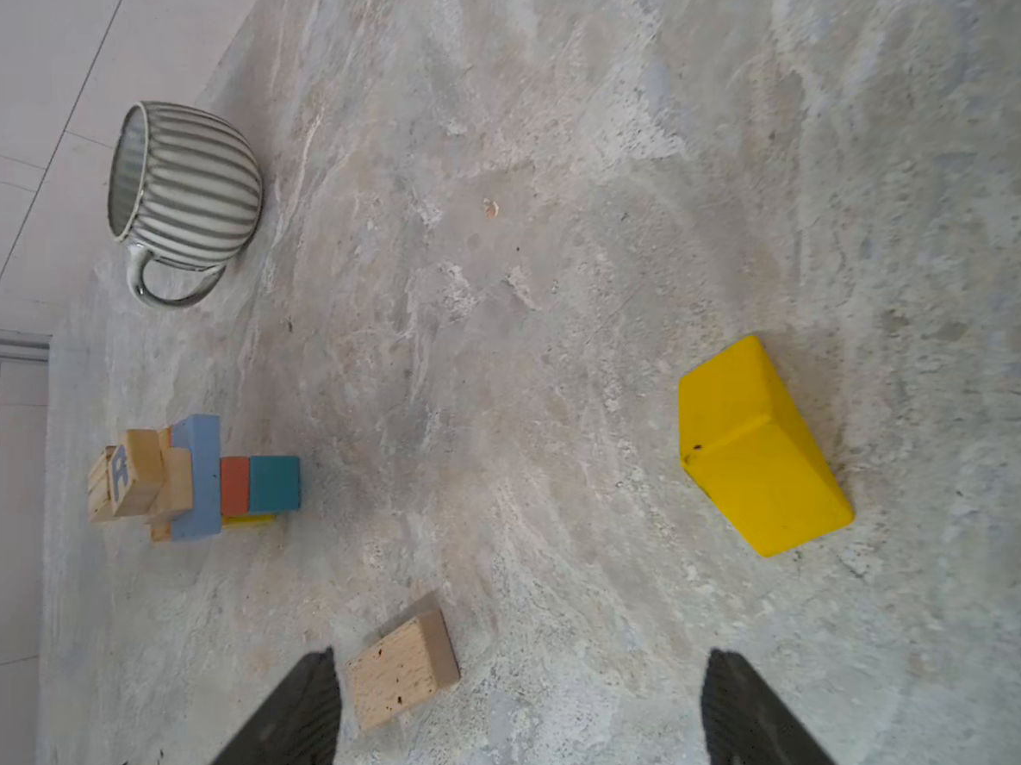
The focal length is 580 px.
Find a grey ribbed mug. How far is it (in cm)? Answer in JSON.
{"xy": [187, 188], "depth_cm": 36.6}
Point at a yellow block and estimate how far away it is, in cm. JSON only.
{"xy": [750, 453], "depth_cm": 15.6}
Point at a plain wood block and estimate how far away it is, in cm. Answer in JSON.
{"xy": [405, 668], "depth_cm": 25.2}
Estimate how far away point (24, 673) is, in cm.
69.6
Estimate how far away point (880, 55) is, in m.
0.17
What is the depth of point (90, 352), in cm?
66.2
